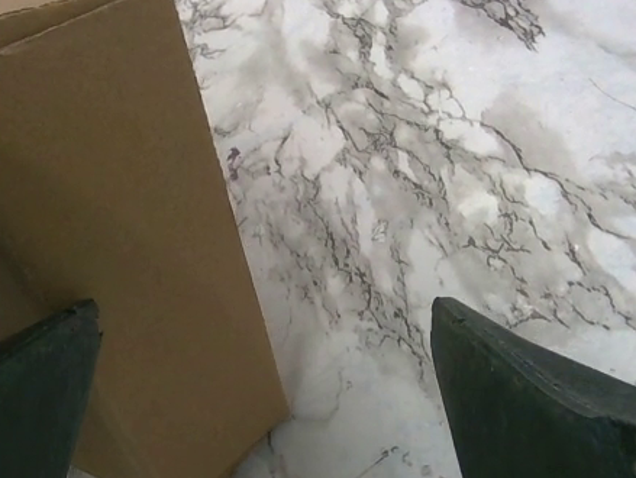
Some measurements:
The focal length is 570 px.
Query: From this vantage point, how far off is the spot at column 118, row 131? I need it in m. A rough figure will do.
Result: 0.13 m.
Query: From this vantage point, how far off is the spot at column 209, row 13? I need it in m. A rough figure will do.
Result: 0.42 m.
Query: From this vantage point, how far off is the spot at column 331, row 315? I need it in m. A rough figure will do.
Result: 0.26 m.
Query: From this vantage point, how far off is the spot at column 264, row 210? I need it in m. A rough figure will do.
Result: 0.31 m.
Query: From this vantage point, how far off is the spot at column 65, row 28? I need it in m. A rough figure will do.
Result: 0.11 m.
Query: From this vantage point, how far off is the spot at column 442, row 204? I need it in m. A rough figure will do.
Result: 0.26 m.
